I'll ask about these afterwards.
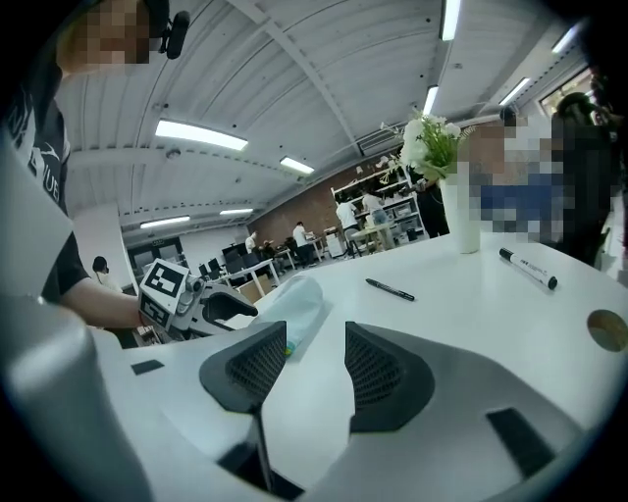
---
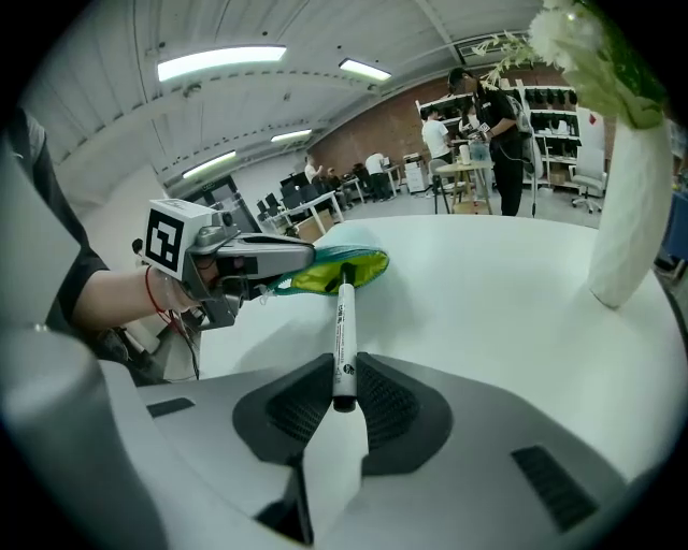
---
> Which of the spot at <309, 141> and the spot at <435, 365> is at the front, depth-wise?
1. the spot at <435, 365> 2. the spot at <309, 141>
1
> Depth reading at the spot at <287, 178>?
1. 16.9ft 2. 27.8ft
1
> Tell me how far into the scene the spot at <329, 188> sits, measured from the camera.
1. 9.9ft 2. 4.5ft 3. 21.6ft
1
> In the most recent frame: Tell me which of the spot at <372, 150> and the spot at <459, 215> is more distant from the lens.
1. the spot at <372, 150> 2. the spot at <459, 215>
1
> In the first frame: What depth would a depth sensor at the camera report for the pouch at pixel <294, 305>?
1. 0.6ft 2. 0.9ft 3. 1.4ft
2
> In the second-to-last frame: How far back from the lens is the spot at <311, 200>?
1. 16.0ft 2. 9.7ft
1
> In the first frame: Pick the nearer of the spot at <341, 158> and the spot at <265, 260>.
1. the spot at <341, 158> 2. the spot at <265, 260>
2
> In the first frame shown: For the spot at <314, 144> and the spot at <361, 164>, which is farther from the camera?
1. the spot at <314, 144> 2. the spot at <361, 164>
2
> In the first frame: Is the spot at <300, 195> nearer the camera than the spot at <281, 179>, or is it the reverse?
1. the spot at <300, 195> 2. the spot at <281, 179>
2
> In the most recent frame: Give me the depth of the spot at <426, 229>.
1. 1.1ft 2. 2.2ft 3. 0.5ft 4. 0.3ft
1
